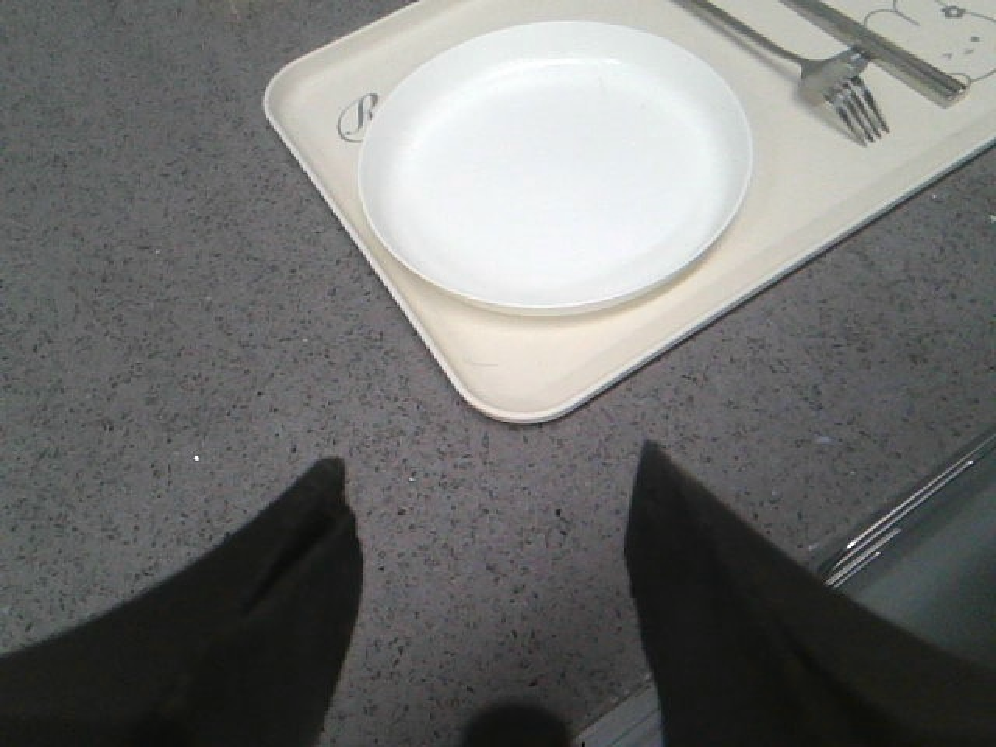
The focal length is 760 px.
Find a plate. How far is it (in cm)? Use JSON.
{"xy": [554, 164], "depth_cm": 37.6}
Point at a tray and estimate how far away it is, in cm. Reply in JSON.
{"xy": [523, 369], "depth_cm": 31.9}
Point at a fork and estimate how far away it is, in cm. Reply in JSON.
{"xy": [831, 78], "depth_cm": 36.9}
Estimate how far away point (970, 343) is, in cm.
30.4
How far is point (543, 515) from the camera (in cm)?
28.6
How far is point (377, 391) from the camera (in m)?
0.323
